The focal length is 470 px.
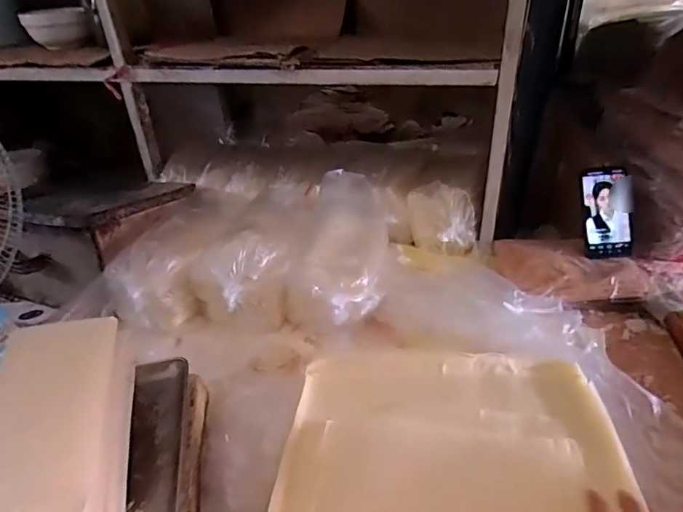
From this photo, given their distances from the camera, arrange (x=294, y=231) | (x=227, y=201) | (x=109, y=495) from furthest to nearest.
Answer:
1. (x=227, y=201)
2. (x=294, y=231)
3. (x=109, y=495)

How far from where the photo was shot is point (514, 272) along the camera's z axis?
0.820 metres

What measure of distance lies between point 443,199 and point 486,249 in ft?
0.407

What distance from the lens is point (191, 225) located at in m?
0.861

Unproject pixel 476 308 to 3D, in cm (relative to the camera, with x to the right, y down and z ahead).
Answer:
(19.4, 7.6, 68.6)

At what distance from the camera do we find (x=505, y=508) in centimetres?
44.3

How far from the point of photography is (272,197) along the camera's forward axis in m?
0.940

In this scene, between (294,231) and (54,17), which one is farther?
(54,17)

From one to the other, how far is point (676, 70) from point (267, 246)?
2.565 feet

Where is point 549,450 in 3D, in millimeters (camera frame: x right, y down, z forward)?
(216, 202, 495)

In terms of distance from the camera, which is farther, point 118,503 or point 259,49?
point 259,49

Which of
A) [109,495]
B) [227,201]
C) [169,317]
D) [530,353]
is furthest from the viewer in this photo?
[227,201]

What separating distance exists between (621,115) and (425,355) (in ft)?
2.143

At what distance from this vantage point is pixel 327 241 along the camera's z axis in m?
0.834

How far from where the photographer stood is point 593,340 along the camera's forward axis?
2.225 feet

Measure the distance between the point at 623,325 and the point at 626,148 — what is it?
12.90 inches

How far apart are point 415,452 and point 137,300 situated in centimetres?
48.6

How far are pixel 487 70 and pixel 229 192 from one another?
54.6cm

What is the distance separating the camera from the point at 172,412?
1.709ft

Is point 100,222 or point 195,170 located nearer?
point 100,222

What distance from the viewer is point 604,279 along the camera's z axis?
766 millimetres

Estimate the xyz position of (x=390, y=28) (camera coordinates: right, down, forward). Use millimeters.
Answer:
(106, -496, 1033)

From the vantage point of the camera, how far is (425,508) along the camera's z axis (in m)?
0.455
